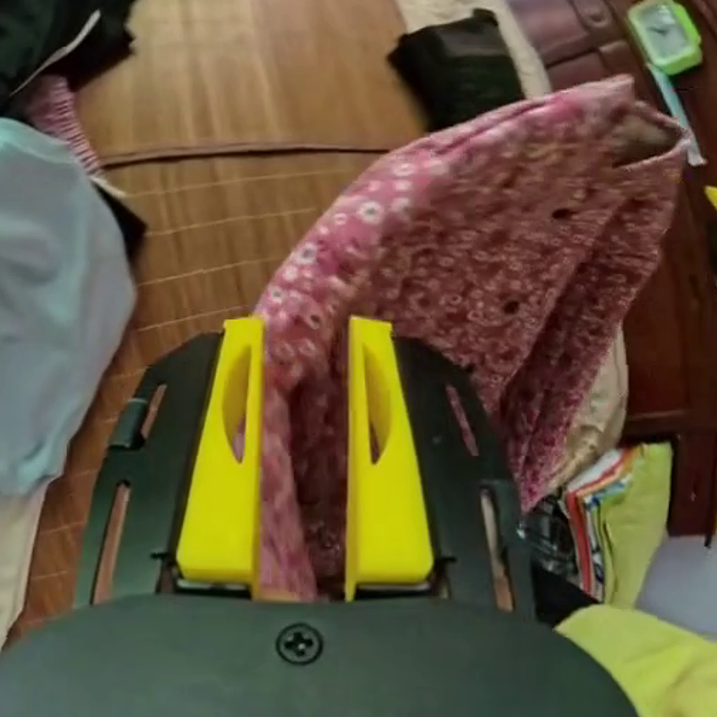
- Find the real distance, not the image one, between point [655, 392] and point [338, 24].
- Close to 115.9 cm.
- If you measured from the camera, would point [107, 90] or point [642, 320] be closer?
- Point [107, 90] is closer.
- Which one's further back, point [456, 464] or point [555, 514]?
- My answer is point [555, 514].
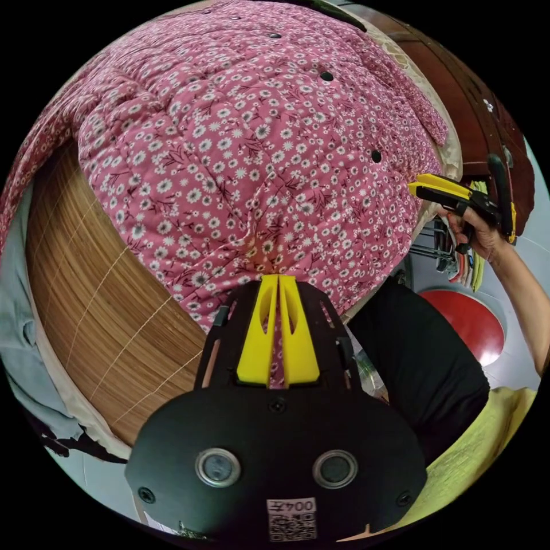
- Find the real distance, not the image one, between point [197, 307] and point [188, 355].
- Close to 9.6 cm.
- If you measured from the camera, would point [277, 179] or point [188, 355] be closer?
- Point [277, 179] is closer.
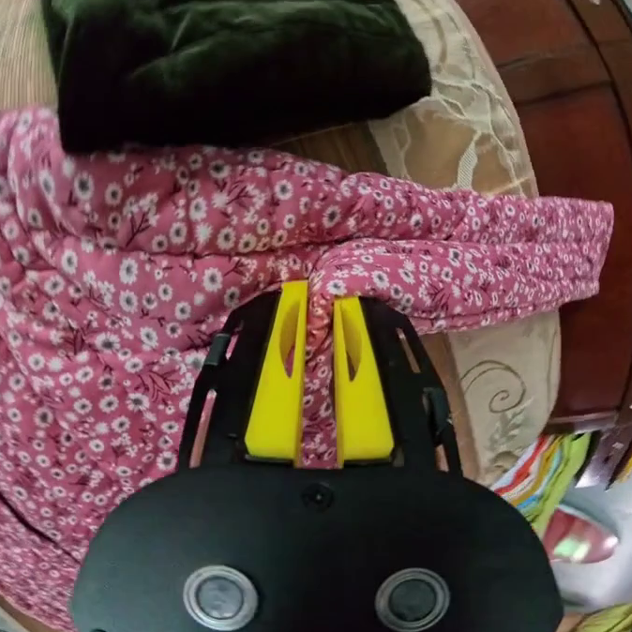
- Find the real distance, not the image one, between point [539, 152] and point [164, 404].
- Close to 47.2 cm.
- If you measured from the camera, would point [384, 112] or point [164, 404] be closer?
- Point [164, 404] is closer.
